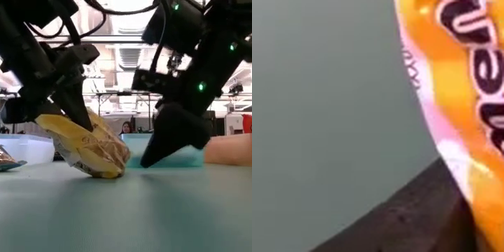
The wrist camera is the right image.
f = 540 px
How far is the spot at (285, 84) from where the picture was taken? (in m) approximately 0.16 m
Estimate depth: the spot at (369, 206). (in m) approximately 0.16 m
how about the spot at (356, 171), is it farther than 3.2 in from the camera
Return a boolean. true
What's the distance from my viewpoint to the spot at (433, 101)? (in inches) approximately 3 in
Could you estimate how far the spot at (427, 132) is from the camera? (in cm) approximately 16 cm
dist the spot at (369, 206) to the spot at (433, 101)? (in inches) approximately 3 in
